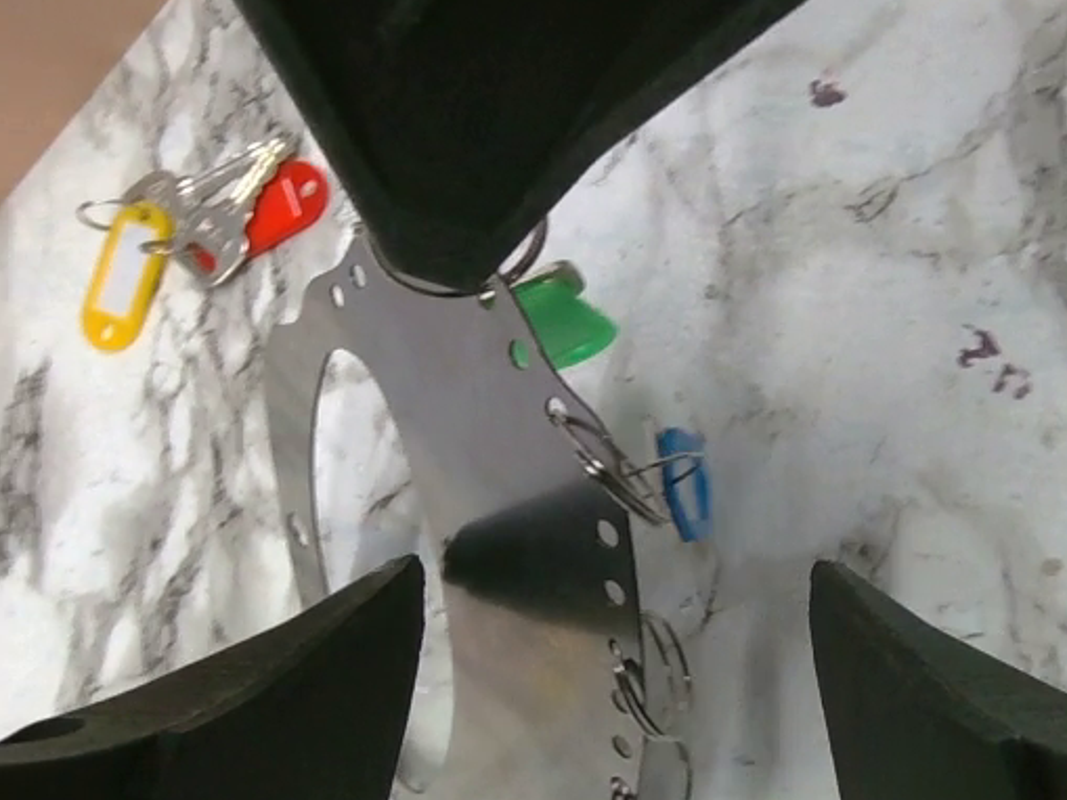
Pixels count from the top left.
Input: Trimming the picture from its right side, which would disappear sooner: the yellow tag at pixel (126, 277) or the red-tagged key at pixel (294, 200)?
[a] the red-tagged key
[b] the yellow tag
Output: a
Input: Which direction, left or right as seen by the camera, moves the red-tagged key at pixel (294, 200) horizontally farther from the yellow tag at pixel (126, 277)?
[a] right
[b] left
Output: a
